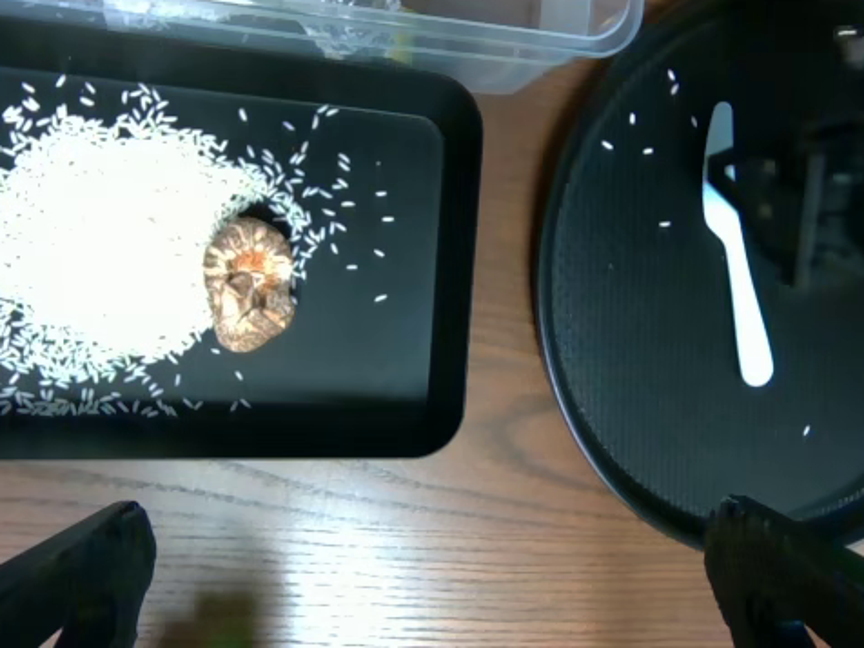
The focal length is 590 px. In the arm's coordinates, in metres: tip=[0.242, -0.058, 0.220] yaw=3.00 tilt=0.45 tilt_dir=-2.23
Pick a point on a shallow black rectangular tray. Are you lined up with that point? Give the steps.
Shallow black rectangular tray: pixel (356, 382)
Spot straight below the gripper: (331, 354)
Offset right in the image ≈ 0.013 m
Offset up in the image ≈ -0.016 m
Image right, in the arm's axes = (cos(yaw), sin(yaw)) = (cos(3.00), sin(3.00)) = (-0.990, 0.141)
Image up, in the arm's axes = (-sin(yaw), cos(yaw)) = (-0.141, -0.990)
Move = offset right × image right + offset up × image up = 0.013 × (-0.990, 0.141) + (-0.016) × (-0.141, -0.990) = (-0.011, 0.018) m
Goal = tip + move = (0.242, -0.058) + (-0.011, 0.018) = (0.231, -0.040) m
Length of the move = √((-0.011)² + 0.018²) = 0.021 m
Lined up (within 0.02 m)? 0.021 ≥ 0.02, so no
